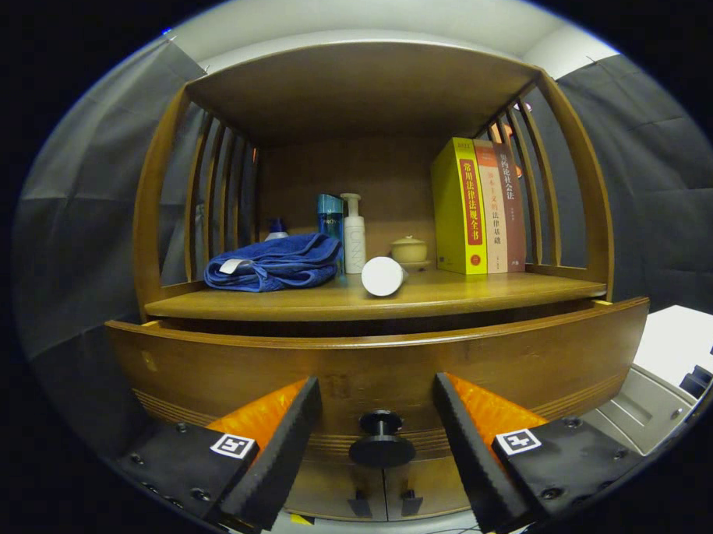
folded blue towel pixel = (273, 264)
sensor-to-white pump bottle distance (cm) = 52.4
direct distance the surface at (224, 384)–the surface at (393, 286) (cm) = 18.1
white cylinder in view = yes
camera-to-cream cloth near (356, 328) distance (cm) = not in this picture
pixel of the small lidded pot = (410, 249)
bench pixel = not in view
